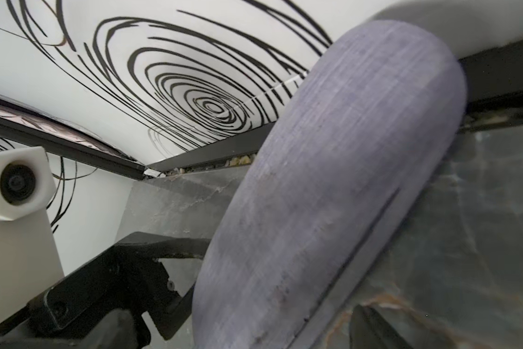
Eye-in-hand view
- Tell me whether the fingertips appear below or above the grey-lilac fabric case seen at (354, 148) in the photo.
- Below.
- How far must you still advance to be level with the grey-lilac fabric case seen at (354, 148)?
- Approximately 2.8 centimetres.
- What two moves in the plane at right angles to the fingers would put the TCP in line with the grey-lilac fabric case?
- Right: 3.9 centimetres / up: 4.1 centimetres.
